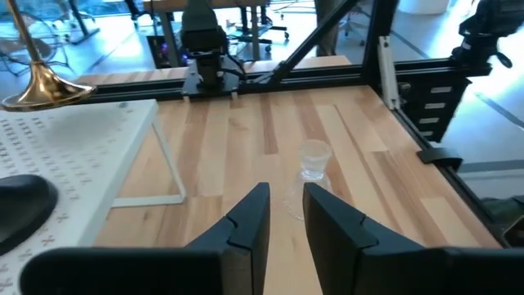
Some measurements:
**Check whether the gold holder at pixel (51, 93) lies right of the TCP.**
Nope.

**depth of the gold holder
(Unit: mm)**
262 mm.

